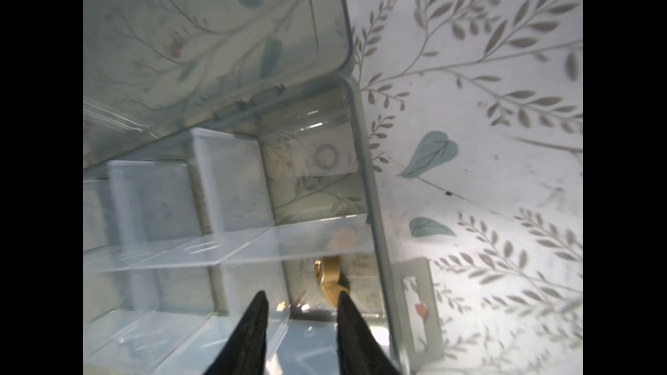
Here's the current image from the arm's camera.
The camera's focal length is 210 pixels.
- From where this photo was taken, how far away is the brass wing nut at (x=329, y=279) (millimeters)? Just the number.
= 134
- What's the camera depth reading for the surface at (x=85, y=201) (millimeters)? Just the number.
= 141
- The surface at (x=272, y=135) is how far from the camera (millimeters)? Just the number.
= 145
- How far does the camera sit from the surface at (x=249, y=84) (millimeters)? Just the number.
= 145
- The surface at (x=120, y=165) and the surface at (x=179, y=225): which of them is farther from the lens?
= surface at (x=179, y=225)
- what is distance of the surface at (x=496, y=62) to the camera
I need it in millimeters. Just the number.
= 117
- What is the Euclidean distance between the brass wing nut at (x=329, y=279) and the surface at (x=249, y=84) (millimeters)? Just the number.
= 138
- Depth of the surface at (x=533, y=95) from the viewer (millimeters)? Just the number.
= 116
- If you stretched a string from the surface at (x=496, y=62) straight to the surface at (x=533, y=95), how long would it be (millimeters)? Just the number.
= 23
